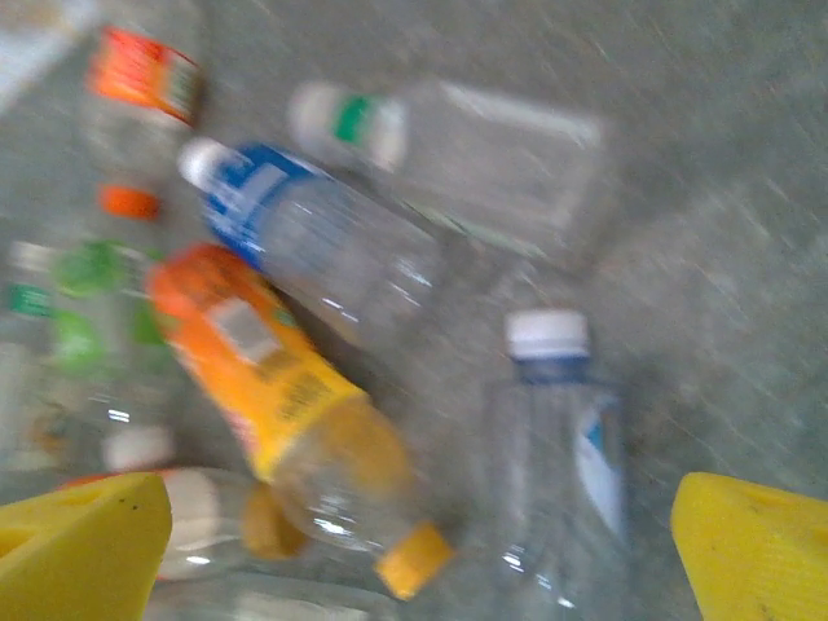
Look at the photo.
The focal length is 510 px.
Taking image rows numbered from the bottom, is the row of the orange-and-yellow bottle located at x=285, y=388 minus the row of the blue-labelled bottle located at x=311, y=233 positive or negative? negative
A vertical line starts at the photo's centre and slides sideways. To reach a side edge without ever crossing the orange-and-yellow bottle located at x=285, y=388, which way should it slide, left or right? right
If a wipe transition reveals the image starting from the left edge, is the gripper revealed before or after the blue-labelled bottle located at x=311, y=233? after
